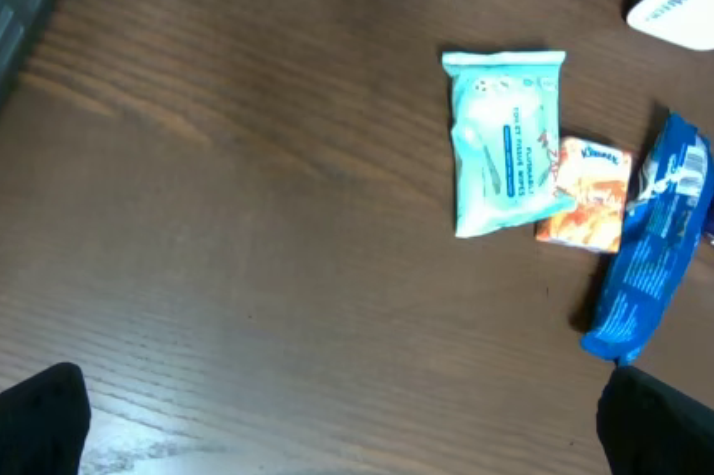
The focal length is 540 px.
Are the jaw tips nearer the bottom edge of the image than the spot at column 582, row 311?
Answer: Yes.
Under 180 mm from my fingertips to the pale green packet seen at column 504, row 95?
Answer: No.
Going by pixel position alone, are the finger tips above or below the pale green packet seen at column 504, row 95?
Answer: Below.
